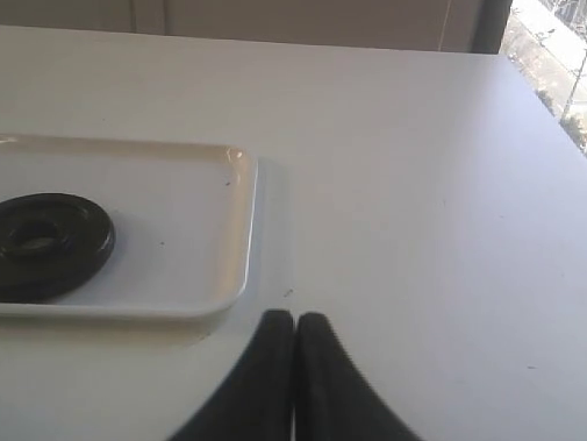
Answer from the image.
(1) How far does the point at (130, 234) lie from the point of view of this shot?
Solution: 40.7 cm.
(2) How far does the point at (403, 333) lie from the point of view of this shot?
Solution: 34.3 cm.
(3) How far does the point at (527, 286) lie from the point of view of this shot?
Solution: 37.9 cm.
(4) How far does the point at (265, 61) lie from the point of view of this shot?
Solution: 68.2 cm.
